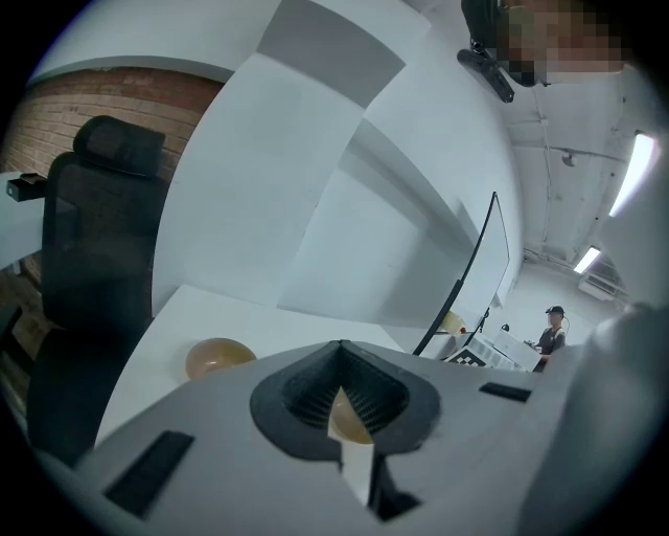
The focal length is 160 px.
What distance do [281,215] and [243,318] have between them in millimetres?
302

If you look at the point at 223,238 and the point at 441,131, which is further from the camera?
the point at 441,131

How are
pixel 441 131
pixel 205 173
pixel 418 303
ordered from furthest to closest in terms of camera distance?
pixel 418 303 > pixel 441 131 > pixel 205 173

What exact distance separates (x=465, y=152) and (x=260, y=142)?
109.0 cm

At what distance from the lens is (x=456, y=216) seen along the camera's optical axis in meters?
0.773

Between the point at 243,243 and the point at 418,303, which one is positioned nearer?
the point at 243,243

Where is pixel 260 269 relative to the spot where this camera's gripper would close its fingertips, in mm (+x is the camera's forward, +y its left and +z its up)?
(332, 236, 39)

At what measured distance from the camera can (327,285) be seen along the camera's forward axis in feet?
2.505

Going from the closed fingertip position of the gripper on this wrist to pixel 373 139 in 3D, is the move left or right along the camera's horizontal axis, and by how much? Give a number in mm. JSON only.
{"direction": "right", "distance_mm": 135}

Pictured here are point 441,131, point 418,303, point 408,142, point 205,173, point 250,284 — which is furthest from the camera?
point 418,303

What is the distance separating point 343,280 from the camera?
2.589 feet

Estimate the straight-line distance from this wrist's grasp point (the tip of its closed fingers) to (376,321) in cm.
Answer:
99.7

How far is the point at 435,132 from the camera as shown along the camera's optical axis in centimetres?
54.7

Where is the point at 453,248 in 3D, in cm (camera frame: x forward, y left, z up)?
(110.4, -93.2, 13.0)

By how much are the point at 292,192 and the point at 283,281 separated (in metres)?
0.268

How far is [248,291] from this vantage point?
445 millimetres

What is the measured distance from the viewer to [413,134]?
0.510 meters

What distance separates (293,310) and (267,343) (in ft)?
1.323

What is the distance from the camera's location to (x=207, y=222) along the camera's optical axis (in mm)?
346

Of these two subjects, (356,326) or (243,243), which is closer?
(243,243)

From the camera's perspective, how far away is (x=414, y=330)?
1271 millimetres

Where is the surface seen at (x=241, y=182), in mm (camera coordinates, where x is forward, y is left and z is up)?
(351, 251, 216)

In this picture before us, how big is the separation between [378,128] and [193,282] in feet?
2.590

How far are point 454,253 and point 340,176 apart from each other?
3.685 feet

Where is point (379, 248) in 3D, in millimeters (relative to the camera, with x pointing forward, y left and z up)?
(816, -225, 86)

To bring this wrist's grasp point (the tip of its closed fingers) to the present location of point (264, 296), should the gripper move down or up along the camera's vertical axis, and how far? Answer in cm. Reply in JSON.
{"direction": "down", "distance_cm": 4.9}

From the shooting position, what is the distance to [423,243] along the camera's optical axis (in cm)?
94.3
